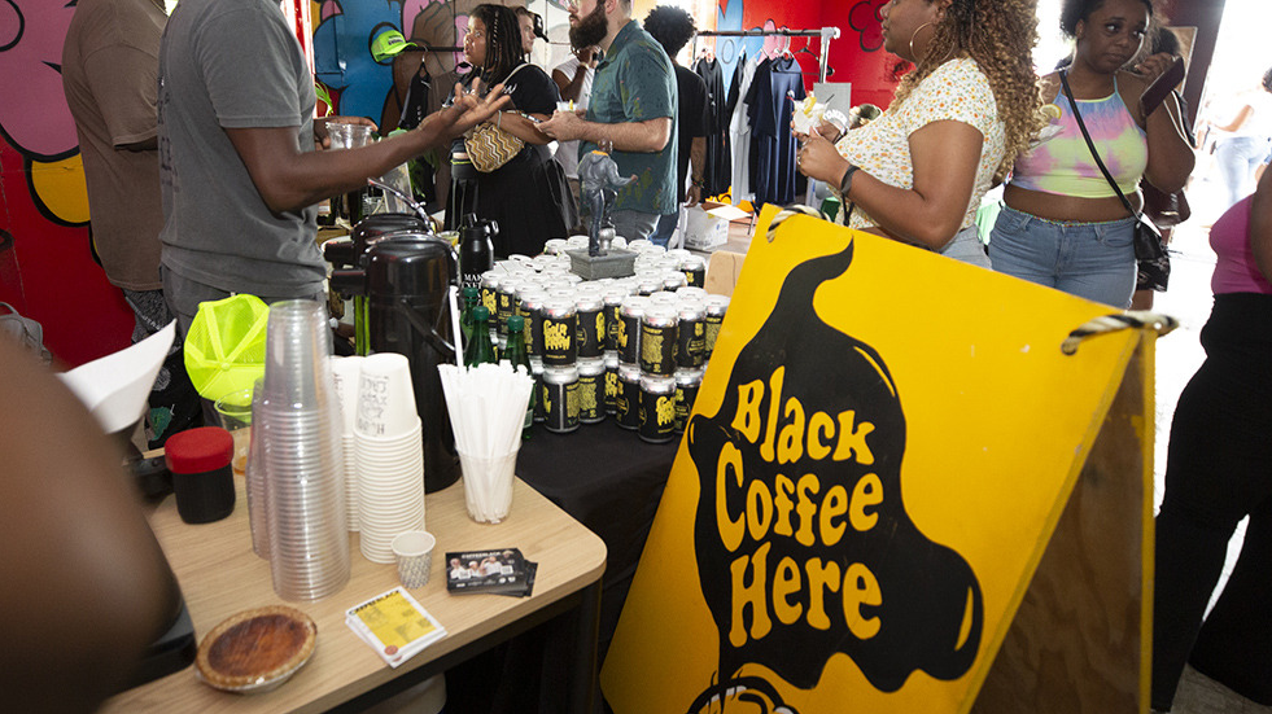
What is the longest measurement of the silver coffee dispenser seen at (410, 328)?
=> Best guess, 36.5 cm.
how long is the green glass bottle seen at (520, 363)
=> around 21.2 cm
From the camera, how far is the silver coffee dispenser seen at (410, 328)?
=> Its depth is about 115.7 cm.
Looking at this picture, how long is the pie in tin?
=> Somewhere around 14.0 cm.
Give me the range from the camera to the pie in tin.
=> I'd say 91.3 cm.
